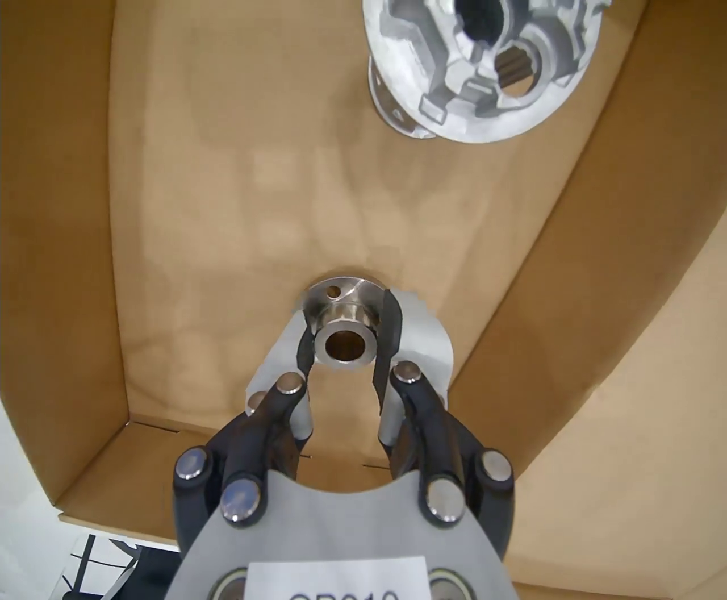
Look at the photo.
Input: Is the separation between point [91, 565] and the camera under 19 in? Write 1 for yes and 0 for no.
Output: 0
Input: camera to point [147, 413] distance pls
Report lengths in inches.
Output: about 7.2 in
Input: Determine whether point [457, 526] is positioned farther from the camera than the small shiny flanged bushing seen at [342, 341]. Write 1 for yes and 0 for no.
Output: 0
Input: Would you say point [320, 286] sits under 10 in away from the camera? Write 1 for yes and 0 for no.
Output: 1
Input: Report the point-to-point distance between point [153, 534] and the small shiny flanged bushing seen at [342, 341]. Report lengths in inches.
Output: about 5.5 in
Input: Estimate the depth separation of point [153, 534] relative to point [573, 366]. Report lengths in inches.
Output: about 1.2 in
